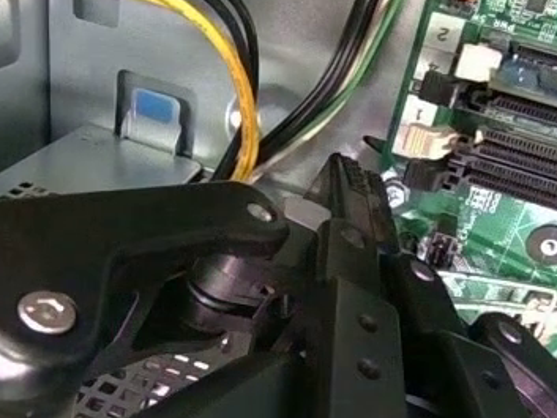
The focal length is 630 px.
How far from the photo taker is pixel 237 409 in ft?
0.237

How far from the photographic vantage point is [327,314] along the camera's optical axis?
0.089 meters

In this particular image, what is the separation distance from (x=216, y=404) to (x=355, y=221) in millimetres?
60

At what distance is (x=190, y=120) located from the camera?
192 mm

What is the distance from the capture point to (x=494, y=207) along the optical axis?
0.163 meters

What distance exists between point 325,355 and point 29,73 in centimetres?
15.4

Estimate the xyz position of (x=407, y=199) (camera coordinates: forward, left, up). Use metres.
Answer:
(0.169, -0.035, 0.002)

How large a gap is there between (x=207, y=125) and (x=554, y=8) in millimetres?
100

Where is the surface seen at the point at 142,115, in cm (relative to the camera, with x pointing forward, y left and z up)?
(19.6, 4.2, 2.9)

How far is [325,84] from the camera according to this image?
15.4 cm

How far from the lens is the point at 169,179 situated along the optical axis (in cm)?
18.3

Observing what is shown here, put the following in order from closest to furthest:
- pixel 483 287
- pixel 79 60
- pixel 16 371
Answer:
pixel 16 371 → pixel 483 287 → pixel 79 60

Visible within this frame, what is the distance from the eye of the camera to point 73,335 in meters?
0.069

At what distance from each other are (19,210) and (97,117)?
0.124 meters

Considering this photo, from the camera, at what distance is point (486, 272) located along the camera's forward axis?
172 mm

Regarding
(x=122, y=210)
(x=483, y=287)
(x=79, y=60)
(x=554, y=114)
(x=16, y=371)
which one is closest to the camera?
(x=16, y=371)

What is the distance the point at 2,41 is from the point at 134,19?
0.037m

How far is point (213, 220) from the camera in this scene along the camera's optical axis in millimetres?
101

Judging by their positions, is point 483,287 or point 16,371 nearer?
point 16,371

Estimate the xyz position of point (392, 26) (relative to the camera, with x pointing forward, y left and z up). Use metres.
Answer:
(0.157, -0.029, 0.046)

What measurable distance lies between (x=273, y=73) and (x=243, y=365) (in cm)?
11.1

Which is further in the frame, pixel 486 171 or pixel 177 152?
pixel 177 152
